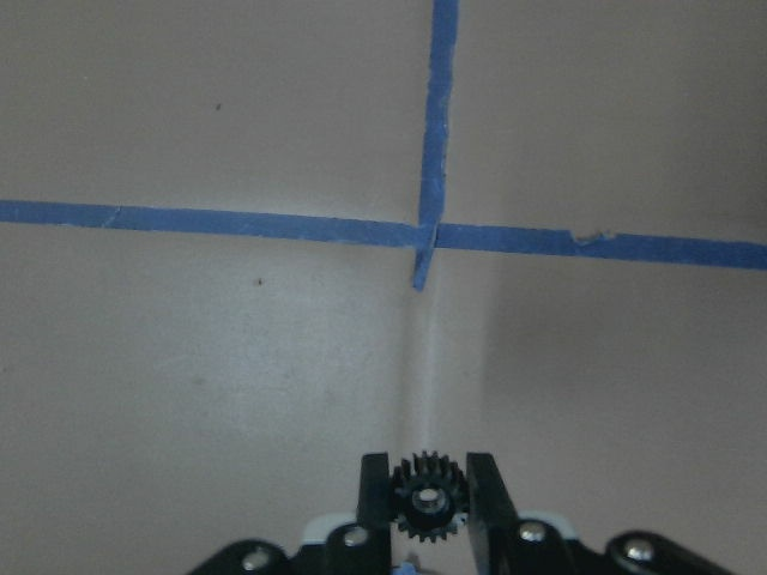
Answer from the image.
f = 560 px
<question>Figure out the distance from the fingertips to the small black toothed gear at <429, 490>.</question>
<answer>3 millimeters</answer>
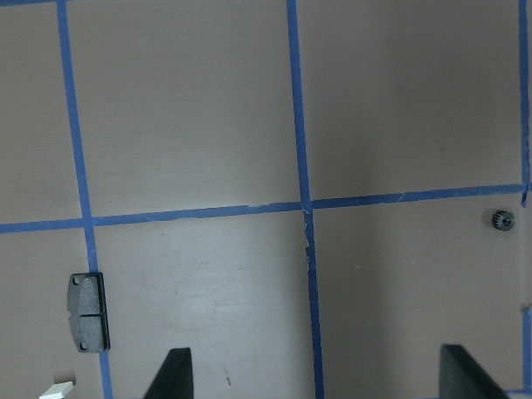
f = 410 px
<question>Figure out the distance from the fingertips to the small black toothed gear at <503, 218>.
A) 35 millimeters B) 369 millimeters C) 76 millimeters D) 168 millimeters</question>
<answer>B</answer>
